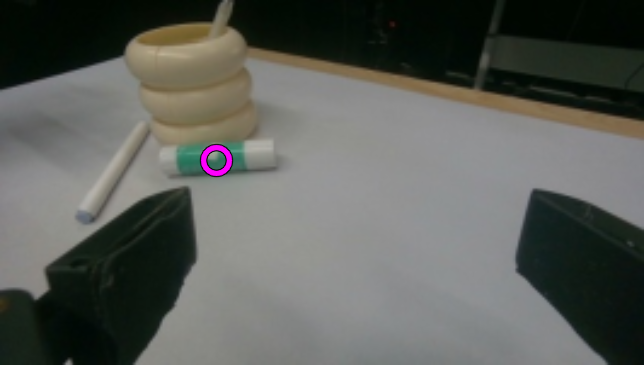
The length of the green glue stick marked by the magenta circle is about 9.6 cm.
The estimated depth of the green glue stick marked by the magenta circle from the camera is 27.7 cm.
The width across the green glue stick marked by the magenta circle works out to 2.4 cm.
